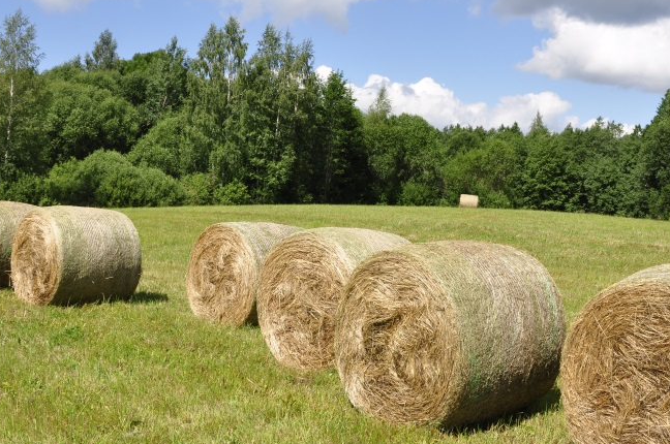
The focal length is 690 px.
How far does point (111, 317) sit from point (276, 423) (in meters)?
5.11

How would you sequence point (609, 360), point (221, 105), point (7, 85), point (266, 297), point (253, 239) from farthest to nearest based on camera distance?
point (221, 105)
point (7, 85)
point (253, 239)
point (266, 297)
point (609, 360)

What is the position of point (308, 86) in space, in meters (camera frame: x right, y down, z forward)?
(-2.34, -12.32, 61.99)

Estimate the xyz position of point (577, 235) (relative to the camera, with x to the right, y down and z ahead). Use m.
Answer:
(10.66, 0.62, 29.55)

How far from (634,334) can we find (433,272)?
5.67ft

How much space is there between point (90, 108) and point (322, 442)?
71.7 metres

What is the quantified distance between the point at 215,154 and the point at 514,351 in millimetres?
53046

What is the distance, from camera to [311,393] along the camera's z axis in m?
7.06

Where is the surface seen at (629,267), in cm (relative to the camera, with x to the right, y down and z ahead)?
(894, 141, 2037)

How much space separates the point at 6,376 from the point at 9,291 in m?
5.66

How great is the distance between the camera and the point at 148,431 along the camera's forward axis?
19.5 ft

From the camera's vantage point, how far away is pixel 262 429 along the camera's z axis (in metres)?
5.97

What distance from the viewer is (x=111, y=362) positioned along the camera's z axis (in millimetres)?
7795

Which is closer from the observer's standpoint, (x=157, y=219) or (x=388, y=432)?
(x=388, y=432)

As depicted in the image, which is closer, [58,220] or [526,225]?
[58,220]

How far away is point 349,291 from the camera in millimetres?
6962

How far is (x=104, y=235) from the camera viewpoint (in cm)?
1148

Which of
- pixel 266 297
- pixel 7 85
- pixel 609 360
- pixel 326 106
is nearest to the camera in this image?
pixel 609 360

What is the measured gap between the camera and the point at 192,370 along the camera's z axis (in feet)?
25.0

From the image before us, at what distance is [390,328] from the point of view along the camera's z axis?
21.5 ft

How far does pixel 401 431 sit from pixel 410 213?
36.9m

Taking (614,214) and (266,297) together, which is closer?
(266,297)

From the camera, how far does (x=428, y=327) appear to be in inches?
241
